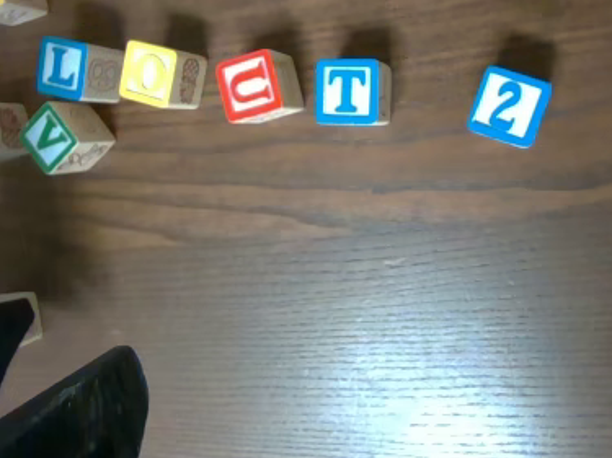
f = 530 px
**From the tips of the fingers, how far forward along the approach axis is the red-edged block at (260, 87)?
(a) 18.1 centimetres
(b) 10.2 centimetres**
(a)

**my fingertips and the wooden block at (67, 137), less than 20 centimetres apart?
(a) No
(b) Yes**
(a)

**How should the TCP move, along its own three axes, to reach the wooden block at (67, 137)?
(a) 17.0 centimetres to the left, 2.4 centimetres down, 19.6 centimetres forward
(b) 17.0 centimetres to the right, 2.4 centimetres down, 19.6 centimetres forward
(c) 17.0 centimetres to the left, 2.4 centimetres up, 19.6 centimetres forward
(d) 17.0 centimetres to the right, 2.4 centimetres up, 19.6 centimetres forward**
(a)

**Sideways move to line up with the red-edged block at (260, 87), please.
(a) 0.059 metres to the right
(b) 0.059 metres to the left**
(b)

